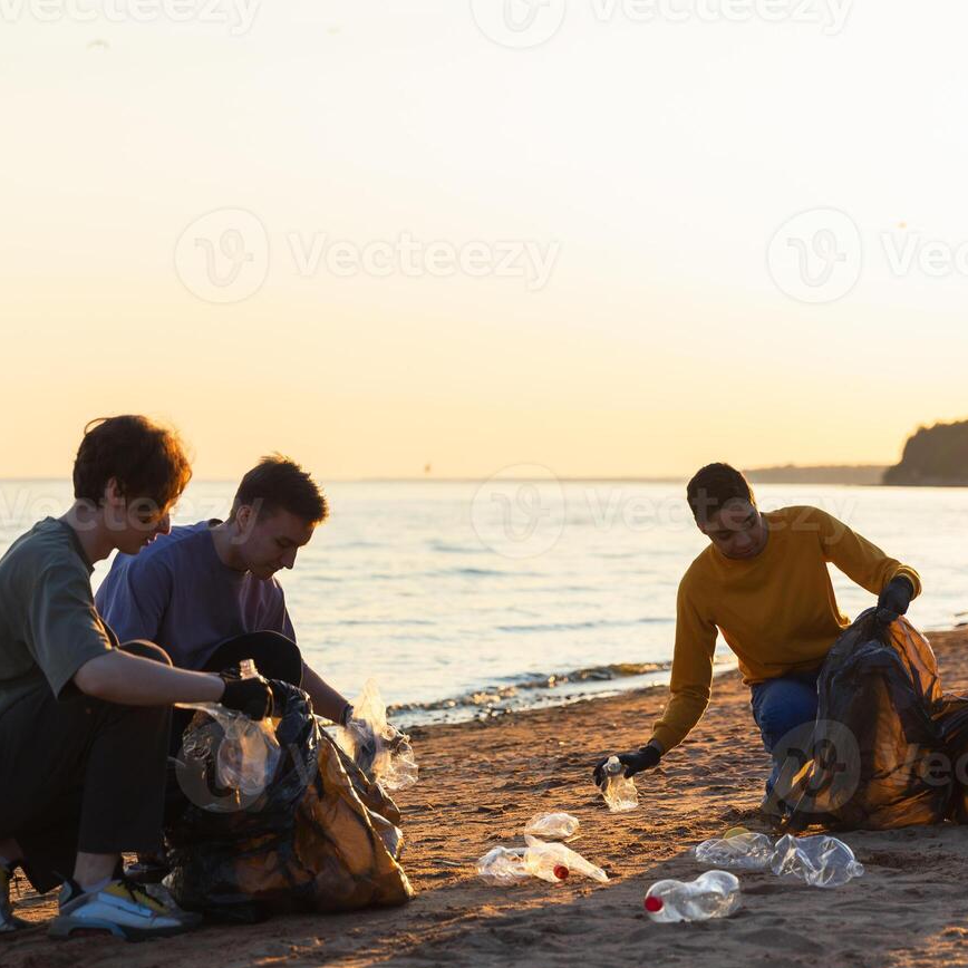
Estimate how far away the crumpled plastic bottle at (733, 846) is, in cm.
462.9
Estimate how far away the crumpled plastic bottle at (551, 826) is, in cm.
535.5
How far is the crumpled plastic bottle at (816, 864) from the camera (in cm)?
435.9
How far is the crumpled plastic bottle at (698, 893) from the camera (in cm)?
390.2
